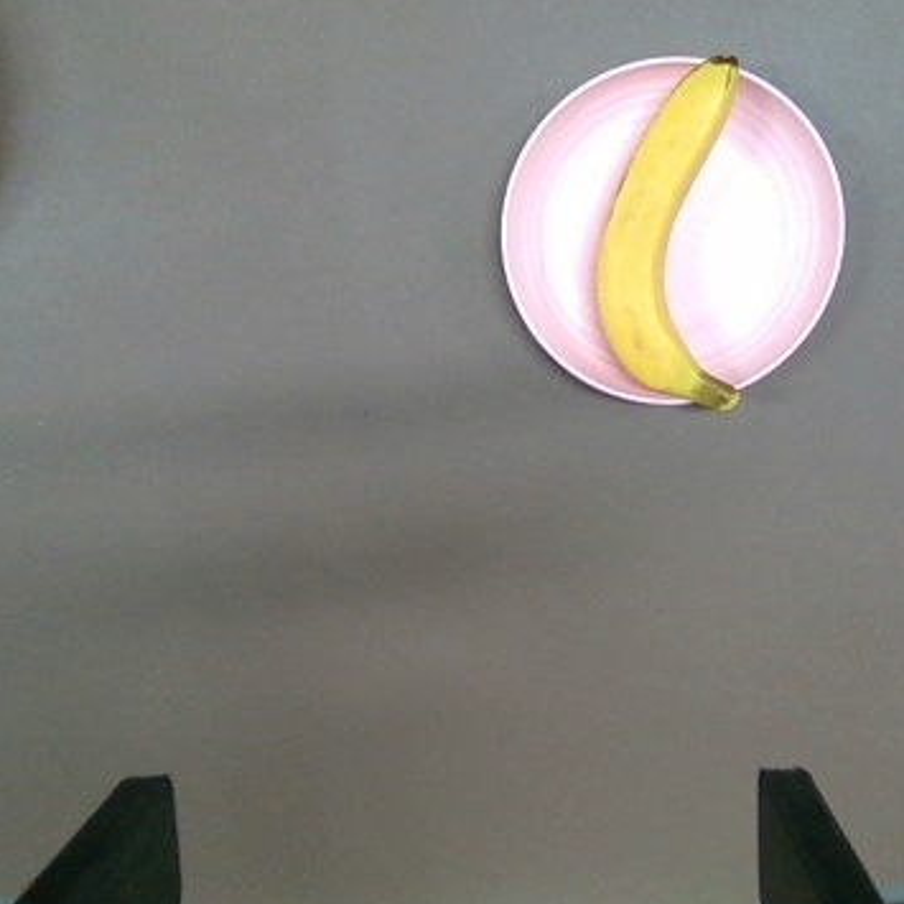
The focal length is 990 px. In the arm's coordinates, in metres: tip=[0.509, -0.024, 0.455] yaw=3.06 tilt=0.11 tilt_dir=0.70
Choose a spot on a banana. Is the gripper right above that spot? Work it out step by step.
Banana: pixel (632, 296)
Where the gripper would land: (563, 385)
Gap right in the picture ≈ 0.042 m
Gap up in the picture ≈ 0.057 m
Picture right, in the arm's axes = (cos(yaw), sin(yaw)) = (cos(3.06), sin(3.06)) = (-0.997, 0.082)
Picture up, in the arm's axes = (-sin(yaw), cos(yaw)) = (-0.082, -0.997)
Move = gap right * picture right + gap up * picture up = 0.042 * (-0.997, 0.082) + 0.057 * (-0.082, -0.997) = (-0.047, -0.053) m
New position = tip + move = (0.509, -0.024) + (-0.047, -0.053) = (0.462, -0.077) m
Distance to move = sqrt((-0.047)^2 + (-0.053)^2) = 0.071 m
Lined up (within 0.02 m)? 0.071 >= 0.02, so no
